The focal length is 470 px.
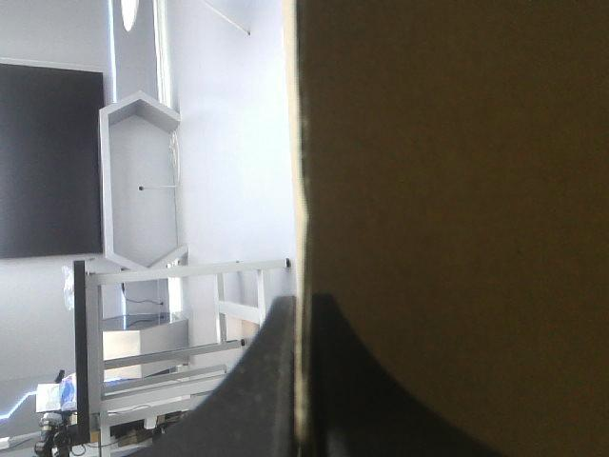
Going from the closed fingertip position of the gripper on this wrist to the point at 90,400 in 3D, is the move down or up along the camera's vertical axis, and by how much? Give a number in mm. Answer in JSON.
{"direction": "down", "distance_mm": 911}

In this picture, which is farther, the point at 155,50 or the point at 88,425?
the point at 155,50

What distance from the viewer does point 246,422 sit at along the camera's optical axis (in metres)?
0.066

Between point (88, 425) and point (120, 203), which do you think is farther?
point (120, 203)

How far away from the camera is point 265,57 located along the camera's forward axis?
2856 mm

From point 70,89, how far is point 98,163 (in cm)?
79.1

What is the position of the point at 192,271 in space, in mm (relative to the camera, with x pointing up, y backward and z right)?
(-387, -2727, -625)

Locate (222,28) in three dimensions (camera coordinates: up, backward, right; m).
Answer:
(1.322, -3.529, -0.586)

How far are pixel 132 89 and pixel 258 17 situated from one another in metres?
2.676

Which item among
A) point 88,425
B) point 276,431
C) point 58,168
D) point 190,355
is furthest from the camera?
point 58,168

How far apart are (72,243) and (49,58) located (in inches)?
74.01

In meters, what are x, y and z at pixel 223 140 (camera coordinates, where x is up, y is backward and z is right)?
(0.504, -3.666, -0.605)

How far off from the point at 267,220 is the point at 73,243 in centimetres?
277.8

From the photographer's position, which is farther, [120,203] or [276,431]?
[120,203]

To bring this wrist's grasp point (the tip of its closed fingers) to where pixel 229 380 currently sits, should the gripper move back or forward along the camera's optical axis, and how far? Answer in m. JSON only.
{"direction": "back", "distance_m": 0.040}

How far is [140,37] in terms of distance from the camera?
515.9 centimetres

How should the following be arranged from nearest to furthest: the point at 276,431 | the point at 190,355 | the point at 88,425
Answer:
1. the point at 276,431
2. the point at 88,425
3. the point at 190,355

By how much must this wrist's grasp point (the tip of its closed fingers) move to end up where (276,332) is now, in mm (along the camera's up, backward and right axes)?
(6, 25, -7)

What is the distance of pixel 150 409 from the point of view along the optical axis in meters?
2.600

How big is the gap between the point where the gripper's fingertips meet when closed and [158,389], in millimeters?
2840

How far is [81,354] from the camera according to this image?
2.200 m

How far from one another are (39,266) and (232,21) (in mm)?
3076

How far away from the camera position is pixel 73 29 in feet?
16.058

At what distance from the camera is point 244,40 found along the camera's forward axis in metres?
3.143

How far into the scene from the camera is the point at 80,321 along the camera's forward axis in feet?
7.131

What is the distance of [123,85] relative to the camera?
5.052m

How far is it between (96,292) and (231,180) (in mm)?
1503
